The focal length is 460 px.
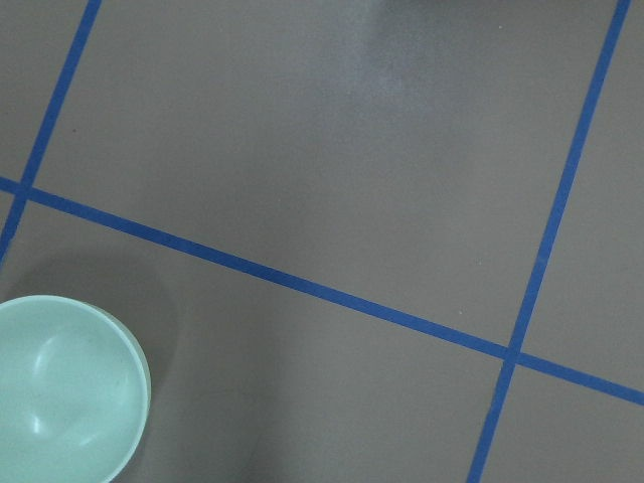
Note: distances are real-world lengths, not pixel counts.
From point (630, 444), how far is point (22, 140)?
21.17 inches

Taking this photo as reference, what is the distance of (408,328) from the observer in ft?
1.202

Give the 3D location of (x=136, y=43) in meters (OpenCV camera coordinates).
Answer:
(-0.146, -0.154, 0.364)

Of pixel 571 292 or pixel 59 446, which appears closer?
pixel 59 446

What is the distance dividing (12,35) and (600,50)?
18.46 inches

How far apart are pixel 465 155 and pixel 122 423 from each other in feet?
1.086

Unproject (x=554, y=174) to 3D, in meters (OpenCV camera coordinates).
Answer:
(0.187, -0.053, 0.373)

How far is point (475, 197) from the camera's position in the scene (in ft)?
1.215

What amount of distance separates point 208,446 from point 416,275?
0.686 ft

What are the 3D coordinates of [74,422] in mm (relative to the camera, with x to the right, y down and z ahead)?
(-185, 136, 346)

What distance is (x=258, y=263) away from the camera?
0.364 metres

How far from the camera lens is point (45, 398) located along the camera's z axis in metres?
0.345

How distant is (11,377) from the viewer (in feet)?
1.105

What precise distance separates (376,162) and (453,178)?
6.2cm

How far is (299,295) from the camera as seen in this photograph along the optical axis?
1.195 ft

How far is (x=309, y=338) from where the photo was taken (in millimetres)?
364

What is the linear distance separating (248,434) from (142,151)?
0.771 ft

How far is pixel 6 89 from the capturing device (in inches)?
14.15

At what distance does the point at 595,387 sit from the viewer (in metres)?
0.371
